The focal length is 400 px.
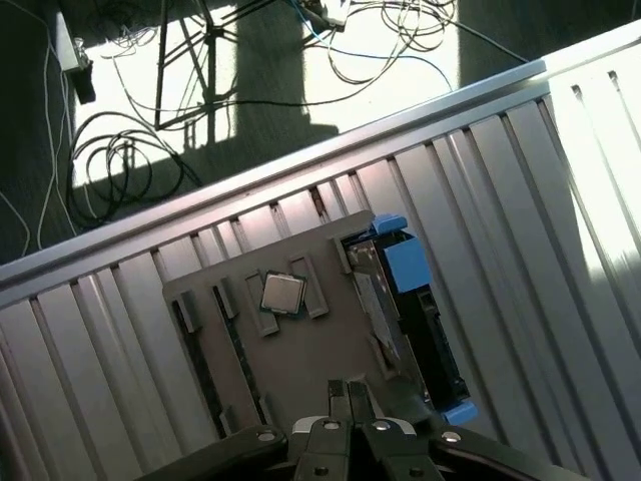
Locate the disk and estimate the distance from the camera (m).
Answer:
[411, 312], 0.219 m

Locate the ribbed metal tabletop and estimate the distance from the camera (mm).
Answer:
(521,200), 382 mm

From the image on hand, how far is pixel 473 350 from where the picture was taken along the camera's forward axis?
375 millimetres

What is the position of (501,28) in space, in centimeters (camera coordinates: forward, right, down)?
(125.1, 57.7, -69.4)

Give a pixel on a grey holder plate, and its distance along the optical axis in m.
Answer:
(301, 362), 0.361 m

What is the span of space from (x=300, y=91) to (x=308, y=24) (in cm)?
21.6

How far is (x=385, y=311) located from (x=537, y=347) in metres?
0.217

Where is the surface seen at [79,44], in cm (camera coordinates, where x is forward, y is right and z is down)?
(119.5, -73.6, -61.4)

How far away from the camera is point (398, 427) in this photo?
113 mm

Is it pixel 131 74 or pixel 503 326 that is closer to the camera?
pixel 503 326

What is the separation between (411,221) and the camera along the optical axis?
380mm

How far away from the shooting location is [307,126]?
4.039 feet

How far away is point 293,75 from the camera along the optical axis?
1234 mm

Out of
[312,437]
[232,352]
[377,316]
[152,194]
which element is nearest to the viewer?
[312,437]

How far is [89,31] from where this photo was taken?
1.212 metres

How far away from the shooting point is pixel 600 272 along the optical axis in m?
0.383

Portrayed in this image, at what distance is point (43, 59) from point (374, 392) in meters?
1.428

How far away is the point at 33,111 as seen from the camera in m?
1.210

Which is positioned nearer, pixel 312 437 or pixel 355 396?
pixel 312 437

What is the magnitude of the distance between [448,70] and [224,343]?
1205mm

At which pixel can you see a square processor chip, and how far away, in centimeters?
(282,293), 35.2 centimeters
